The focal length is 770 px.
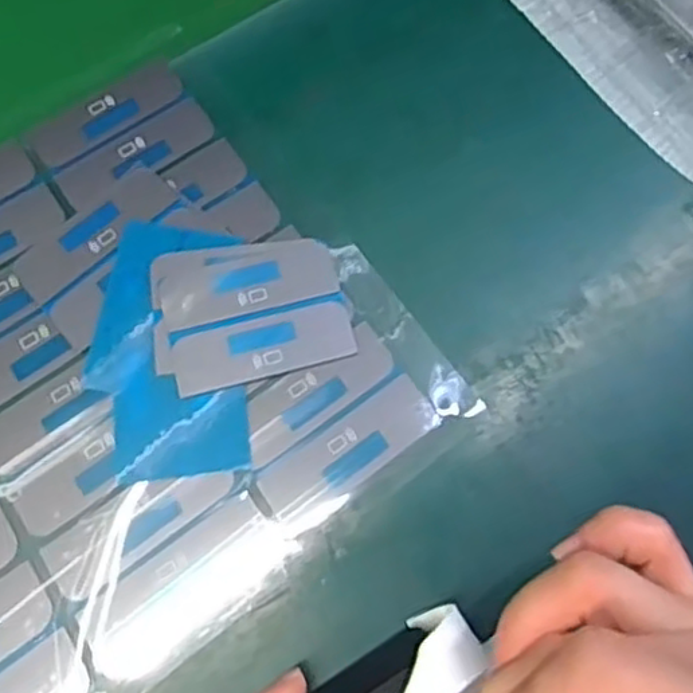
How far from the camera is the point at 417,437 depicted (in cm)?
30.6

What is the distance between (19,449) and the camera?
0.301 metres

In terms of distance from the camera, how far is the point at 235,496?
298mm

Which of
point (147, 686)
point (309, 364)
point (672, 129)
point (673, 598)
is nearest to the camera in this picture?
point (673, 598)

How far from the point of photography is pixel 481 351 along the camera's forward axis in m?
0.317

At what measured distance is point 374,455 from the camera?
0.998 feet

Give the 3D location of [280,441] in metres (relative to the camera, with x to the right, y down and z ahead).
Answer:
(-0.025, 0.034, 0.305)

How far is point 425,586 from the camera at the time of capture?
30.0cm

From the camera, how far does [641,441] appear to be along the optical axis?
0.314 metres

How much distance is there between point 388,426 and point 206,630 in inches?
3.76

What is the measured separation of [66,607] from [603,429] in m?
0.209

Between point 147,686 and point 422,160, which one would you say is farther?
point 422,160

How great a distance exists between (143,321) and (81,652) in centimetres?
11.6

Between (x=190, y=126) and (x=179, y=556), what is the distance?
179 millimetres

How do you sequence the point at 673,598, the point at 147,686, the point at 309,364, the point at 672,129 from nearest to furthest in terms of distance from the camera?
the point at 673,598 < the point at 147,686 < the point at 309,364 < the point at 672,129

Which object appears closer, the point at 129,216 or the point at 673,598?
the point at 673,598

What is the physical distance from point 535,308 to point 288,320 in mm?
103

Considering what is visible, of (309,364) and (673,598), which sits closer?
(673,598)

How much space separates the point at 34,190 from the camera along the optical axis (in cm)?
32.7

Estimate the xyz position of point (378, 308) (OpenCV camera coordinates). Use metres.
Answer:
(0.013, -0.017, 0.319)

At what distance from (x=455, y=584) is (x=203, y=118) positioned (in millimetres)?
219

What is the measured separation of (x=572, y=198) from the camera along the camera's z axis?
0.337 m

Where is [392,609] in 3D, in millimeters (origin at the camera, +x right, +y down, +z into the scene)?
(17, 92, 297)
